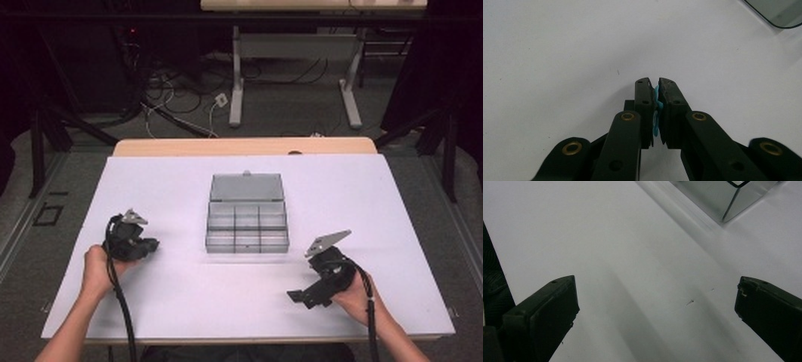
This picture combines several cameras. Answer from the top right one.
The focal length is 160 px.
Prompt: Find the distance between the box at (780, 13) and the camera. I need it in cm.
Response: approx. 14.0 cm

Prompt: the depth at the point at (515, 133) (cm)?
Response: approx. 10.8 cm

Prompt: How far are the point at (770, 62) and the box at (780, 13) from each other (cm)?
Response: approx. 4.9 cm

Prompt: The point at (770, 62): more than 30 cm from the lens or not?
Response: no

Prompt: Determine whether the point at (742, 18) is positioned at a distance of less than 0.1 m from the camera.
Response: no

